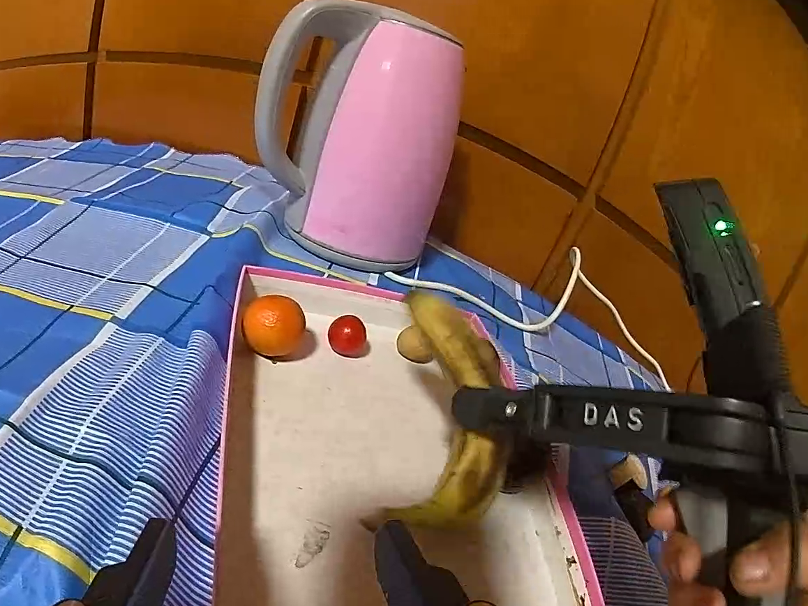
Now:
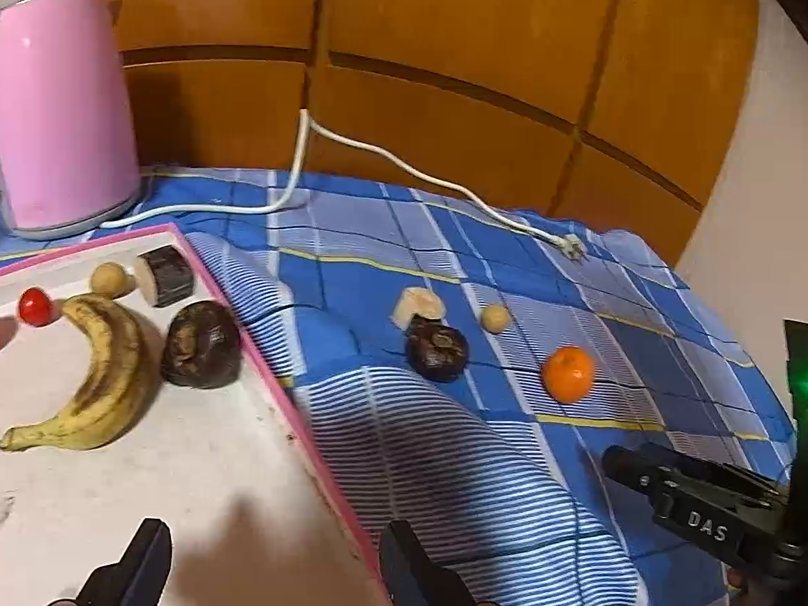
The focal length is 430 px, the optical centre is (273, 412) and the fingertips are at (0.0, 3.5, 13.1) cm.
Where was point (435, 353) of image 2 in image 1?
[647, 524]
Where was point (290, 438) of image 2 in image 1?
[570, 561]
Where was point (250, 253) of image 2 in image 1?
[522, 369]
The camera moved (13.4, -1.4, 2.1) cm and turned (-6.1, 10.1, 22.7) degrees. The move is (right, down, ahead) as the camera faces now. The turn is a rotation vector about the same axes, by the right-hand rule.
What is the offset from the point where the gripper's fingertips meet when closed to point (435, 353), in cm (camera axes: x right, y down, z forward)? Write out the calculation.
In image 1: (647, 524)
Lens distortion: too large to triangulate
Depth by eye: about 24.5 cm
Right of the camera: about 9.8 cm
Down from the camera: about -3.6 cm
Offset = (right, down, depth) - fingertips = (9.8, -3.6, 24.5) - (0.0, 3.5, 13.1) = (9.8, -7.1, 11.4) cm
If I closed now, would that point be between the fingertips? no
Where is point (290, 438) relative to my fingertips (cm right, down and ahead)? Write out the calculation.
In image 1: (570, 561)
Lens distortion: too large to triangulate
Depth by eye: about 19.1 cm
Right of the camera = (x - centre x) * depth / focal length = (290 - 273) * 19.1 / 430 = 0.8 cm
Down from the camera = (y - centre y) * depth / focal length = (438 - 412) * 19.1 / 430 = 1.2 cm
Offset = (right, down, depth) - fingertips = (0.8, 1.2, 19.1) - (0.0, 3.5, 13.1) = (0.8, -2.3, 6.0) cm
If I closed now, would that point be between the fingertips? no
